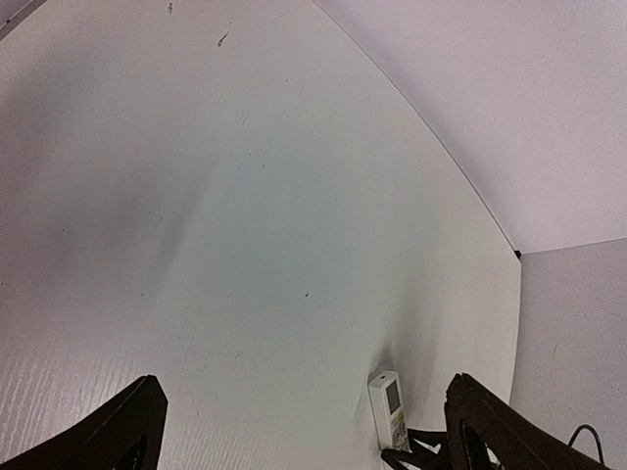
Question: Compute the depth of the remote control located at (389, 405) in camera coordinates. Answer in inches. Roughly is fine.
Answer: Roughly 13 inches.

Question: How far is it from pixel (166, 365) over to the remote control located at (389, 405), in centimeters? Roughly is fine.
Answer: Roughly 25 centimeters.

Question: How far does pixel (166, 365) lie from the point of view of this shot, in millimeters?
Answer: Roughly 213 millimeters.

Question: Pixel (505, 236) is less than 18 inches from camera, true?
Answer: No.

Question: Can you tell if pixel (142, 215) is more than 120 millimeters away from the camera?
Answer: Yes.

